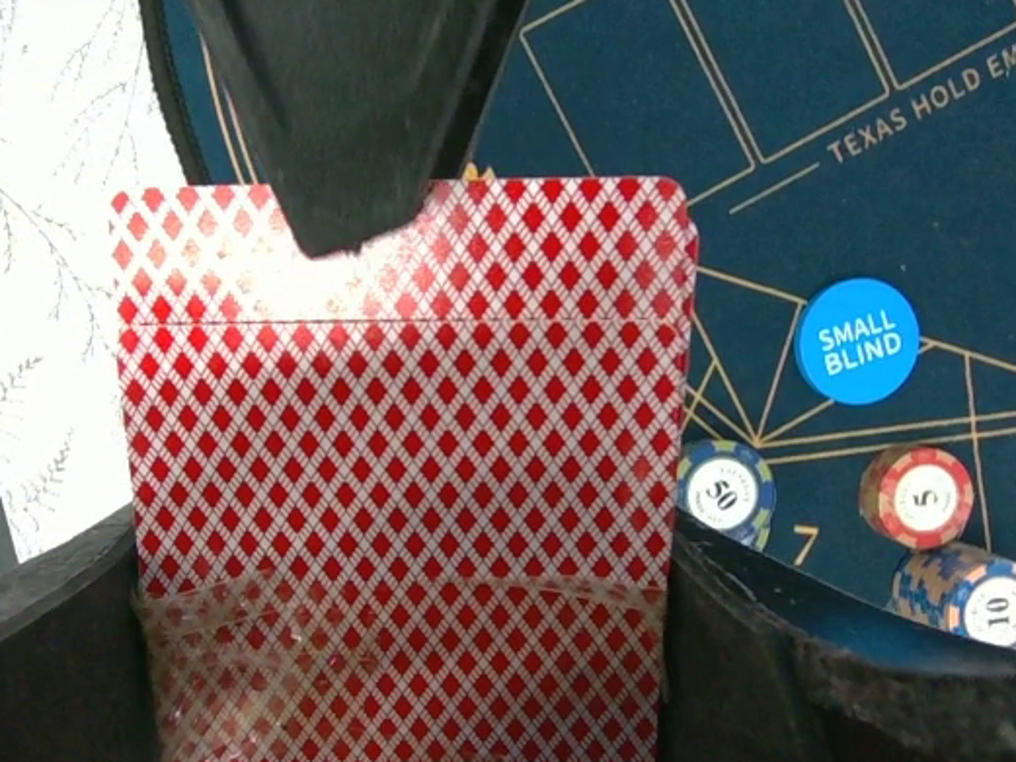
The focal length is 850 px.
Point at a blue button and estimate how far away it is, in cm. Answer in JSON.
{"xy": [860, 326], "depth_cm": 33.5}
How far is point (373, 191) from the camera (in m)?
0.089
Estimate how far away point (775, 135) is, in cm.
33.1
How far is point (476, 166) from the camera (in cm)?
32.3
